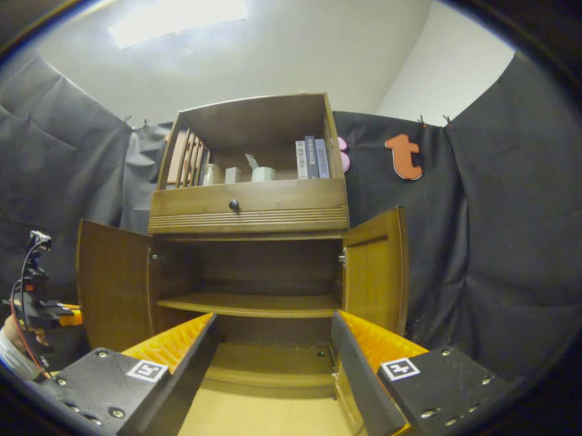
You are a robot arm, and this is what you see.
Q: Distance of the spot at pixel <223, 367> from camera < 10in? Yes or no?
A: no
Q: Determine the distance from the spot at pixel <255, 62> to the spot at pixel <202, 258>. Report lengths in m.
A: About 1.791m apart.
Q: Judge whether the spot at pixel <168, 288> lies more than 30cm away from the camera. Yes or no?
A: yes
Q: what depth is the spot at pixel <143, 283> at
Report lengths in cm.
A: Maybe 45.3cm.
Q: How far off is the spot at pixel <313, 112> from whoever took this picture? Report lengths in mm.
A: About 749mm from the camera.
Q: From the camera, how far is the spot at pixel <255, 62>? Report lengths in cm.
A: Its depth is about 138.6cm.
